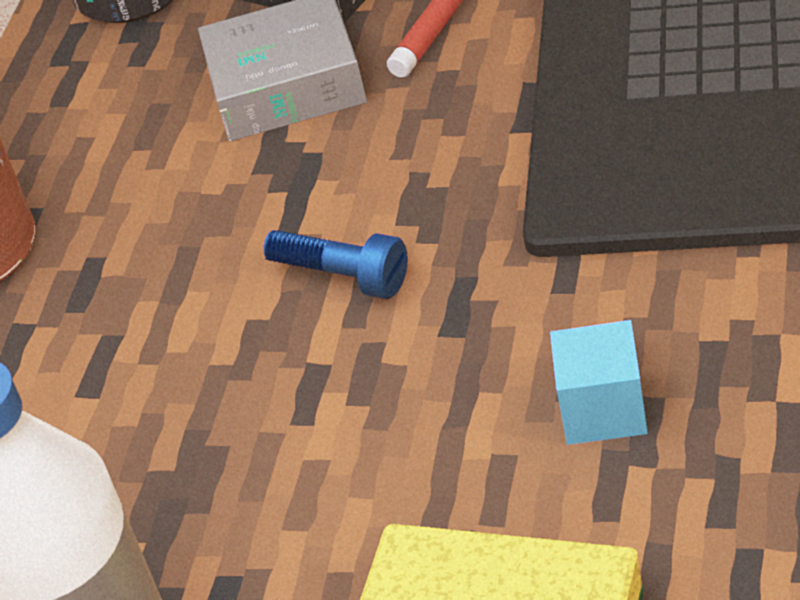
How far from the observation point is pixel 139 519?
2.980 feet

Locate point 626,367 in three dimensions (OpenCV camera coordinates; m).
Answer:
(0.097, 0.029, 0.873)

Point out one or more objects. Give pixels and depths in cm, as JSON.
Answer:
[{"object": "box", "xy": [281, 66], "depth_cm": 108.0}, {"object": "cube", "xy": [598, 382], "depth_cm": 86.9}]

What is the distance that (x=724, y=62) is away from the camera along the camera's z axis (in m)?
1.043

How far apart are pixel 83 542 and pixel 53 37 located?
53.1 centimetres

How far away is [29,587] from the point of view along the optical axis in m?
0.723

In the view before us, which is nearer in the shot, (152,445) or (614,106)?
(152,445)

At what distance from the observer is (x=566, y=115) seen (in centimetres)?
103.7

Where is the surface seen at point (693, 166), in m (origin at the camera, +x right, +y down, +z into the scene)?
(0.143, -0.065, 0.992)

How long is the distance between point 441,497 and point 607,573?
0.106 metres

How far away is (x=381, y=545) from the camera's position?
83.5 cm

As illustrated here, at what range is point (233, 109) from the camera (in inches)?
42.34

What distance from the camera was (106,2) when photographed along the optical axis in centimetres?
117.0

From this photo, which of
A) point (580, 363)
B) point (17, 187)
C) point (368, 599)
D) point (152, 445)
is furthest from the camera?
point (17, 187)

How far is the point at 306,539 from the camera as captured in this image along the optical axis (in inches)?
34.75

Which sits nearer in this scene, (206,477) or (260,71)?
(206,477)

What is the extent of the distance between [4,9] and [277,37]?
4.952 feet

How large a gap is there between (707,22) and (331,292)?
0.253 meters
